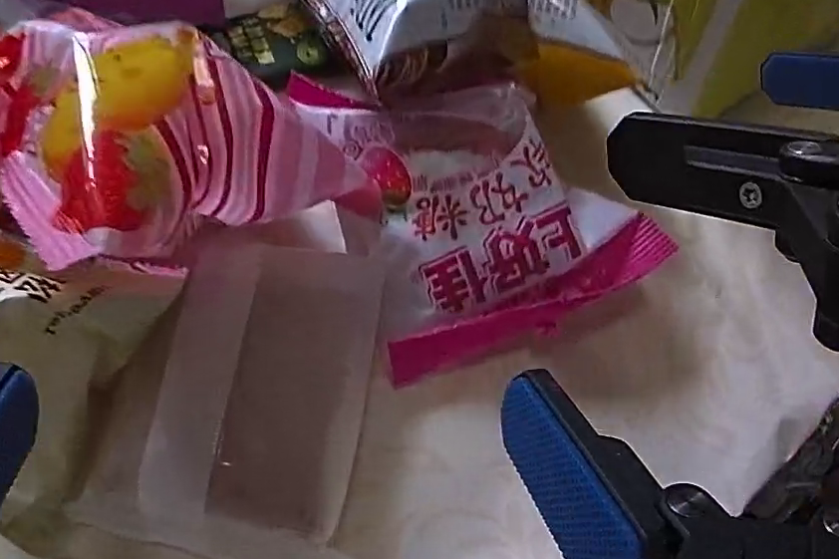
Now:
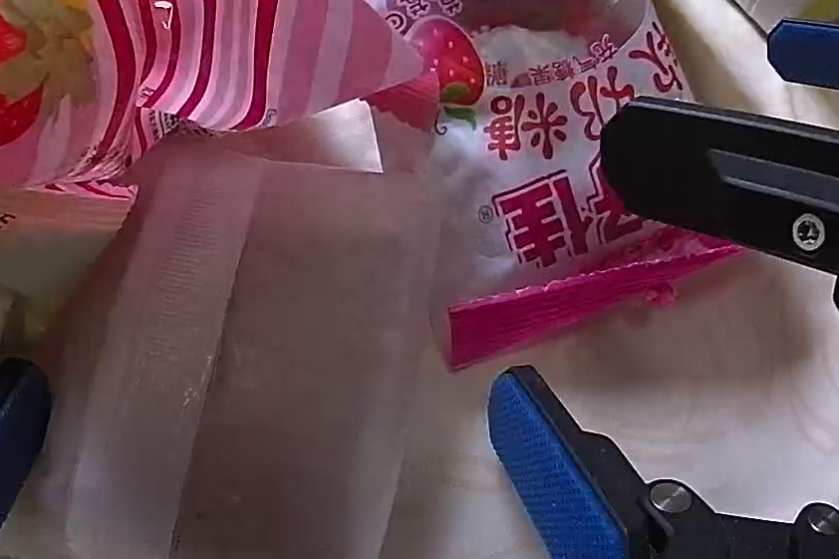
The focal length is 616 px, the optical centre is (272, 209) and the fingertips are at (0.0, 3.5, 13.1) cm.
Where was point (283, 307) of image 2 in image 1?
[279, 342]
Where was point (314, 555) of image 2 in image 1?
[302, 508]
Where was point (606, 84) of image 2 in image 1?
[495, 185]
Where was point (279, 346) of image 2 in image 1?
[275, 371]
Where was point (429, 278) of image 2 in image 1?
[375, 323]
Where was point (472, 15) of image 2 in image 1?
[402, 143]
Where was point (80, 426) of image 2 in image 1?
[148, 427]
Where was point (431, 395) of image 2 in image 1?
[380, 404]
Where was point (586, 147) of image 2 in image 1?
[481, 230]
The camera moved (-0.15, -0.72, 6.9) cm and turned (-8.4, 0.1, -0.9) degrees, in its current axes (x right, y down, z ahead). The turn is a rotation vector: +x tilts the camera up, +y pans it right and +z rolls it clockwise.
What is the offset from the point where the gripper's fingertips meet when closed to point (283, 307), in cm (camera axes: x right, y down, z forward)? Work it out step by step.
In image 1: (279, 342)
Lens distortion: small
Without the rotation = (279, 342) rotated by (8.4, -0.1, 0.9) degrees = (276, 250)
Shift in y = 250 − 307 = -57 px
Pixels from centre = 250 − 209 = 41 px
Depth = (focal length × move down − pixels from centre × move ahead) / shift = (616 × (-0.72) − 41 × 6.9) / (-57) = (-443.52 − 282.9) / (-57) = -726.42 / (-57) = 12.7 cm
Right of the camera = (x − centre x) × depth / focal length = (283 − 272) × 12.7 / 616 = 0.2 cm
Down from the camera = (y − centre y) × depth / focal length = (307 − 209) × 12.7 / 616 = 2.0 cm
Offset = (right, down, depth) − fingertips = (0.2, 2.0, 12.7) − (0.0, 3.5, 13.1) = (0.2, -1.5, -0.4) cm
Between the fingers? maybe
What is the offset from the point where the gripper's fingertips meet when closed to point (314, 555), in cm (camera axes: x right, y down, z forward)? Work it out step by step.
In image 1: (302, 508)
Lens distortion: large, but it mostly cancels out here
Without the rotation = (302, 508) rotated by (8.4, -0.1, 0.9) degrees = (295, 403)
Shift in y = 403 − 555 = -152 px
Pixels from centre = 403 − 209 = 194 px
Depth = (focal length × move down − pixels from centre × move ahead) / shift = (616 × (-0.72) − 194 × 6.9) / (-152) = (-443.52 − 1338.6) / (-152) = -1782.12 / (-152) = 11.7 cm
Right of the camera ≈ 0.9 cm
Down from the camera ≈ 7.4 cm
Offset = (right, down, depth) − fingertips = (0.9, 7.4, 11.7) − (0.0, 3.5, 13.1) = (0.9, 3.9, -1.4) cm
Between the fingers? no
